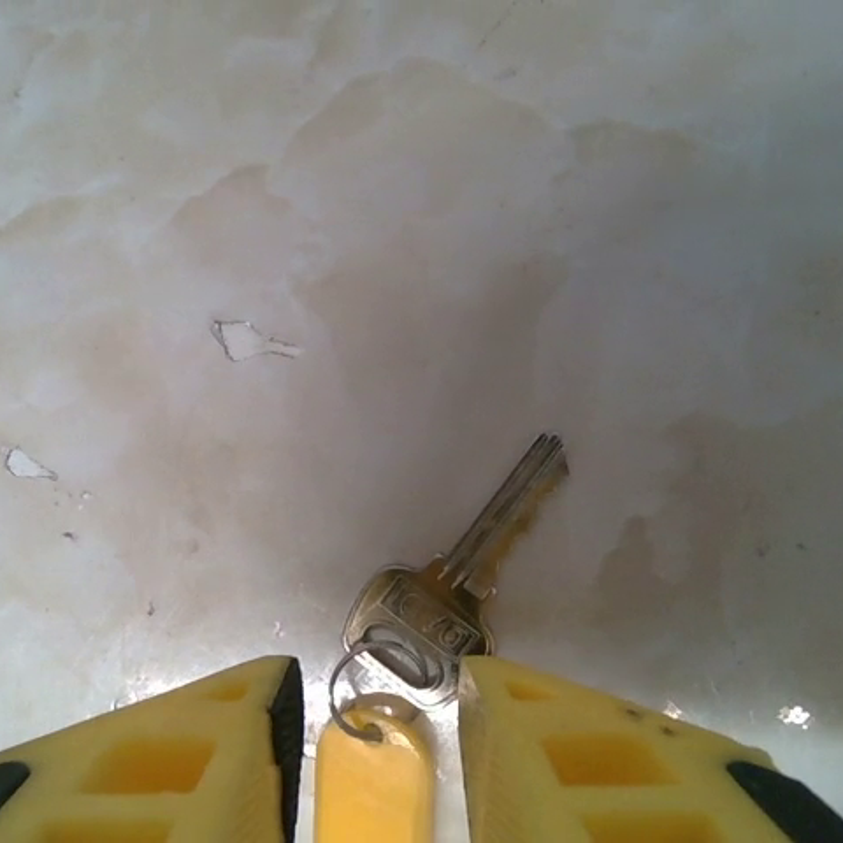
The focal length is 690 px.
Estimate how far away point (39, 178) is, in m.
0.129
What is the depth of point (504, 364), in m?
0.115
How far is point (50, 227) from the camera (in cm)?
12.9
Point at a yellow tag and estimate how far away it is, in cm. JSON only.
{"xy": [374, 789], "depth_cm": 11.9}
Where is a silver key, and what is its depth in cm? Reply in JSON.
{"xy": [464, 557], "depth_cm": 11.9}
